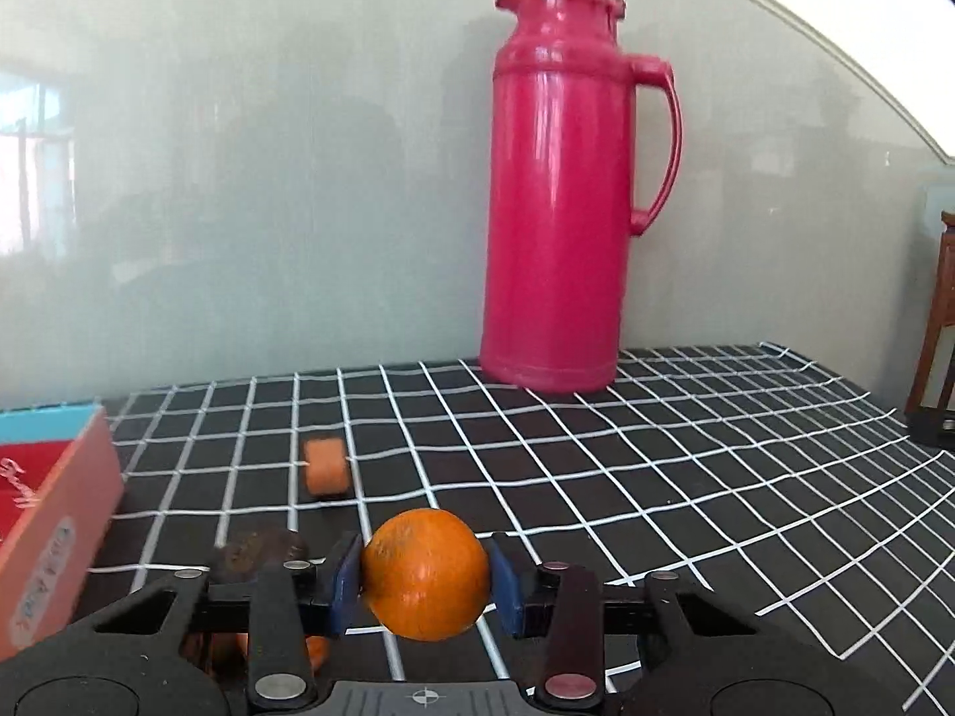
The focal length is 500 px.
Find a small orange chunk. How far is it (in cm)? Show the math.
Location: (328, 466)
Edge pixels: (324, 438), (328, 495)
Apparent size = √((328 - 324)² + (495 - 438)²) = 57 px
Actual size ≈ 3.2 cm
Distance = focal length · actual size / apparent size = 500 · 3.2 / 57 = 28.1 cm
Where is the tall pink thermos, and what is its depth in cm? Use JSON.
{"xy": [566, 187], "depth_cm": 35.3}
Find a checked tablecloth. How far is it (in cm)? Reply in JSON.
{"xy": [658, 498], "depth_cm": 27.7}
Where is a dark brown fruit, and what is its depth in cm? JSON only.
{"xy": [258, 547], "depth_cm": 19.4}
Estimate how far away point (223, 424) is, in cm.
35.6
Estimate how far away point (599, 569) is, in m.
0.225
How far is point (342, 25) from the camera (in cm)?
34.4
